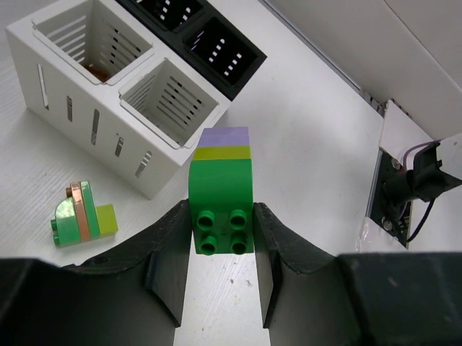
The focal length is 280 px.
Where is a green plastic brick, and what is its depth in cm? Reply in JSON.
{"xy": [220, 183], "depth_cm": 13.8}
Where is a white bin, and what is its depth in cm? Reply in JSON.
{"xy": [79, 76], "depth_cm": 25.1}
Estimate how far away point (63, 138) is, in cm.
34.9
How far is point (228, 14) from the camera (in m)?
0.578
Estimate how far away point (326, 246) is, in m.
0.493
